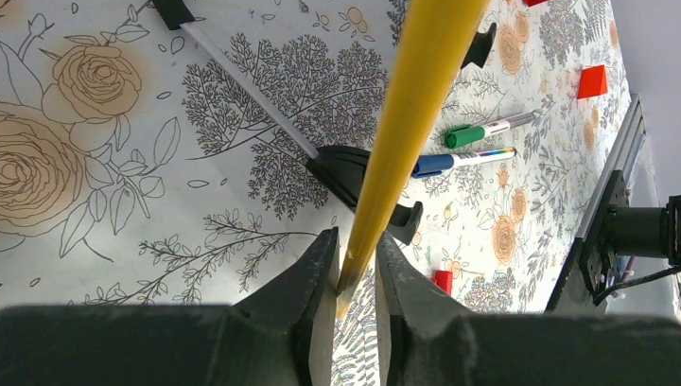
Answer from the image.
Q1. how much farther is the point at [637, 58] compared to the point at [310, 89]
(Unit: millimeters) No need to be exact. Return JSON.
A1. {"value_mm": 428}

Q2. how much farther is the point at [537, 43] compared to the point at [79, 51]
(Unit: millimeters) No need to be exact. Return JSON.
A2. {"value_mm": 258}

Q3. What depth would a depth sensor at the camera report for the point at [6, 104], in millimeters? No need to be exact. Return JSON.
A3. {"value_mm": 132}

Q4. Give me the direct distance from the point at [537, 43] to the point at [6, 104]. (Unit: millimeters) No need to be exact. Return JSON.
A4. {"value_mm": 429}

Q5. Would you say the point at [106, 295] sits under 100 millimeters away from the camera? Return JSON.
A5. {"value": false}

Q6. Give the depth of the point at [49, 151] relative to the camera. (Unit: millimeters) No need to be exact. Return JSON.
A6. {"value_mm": 139}

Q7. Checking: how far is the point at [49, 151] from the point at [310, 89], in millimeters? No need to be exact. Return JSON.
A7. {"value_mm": 116}

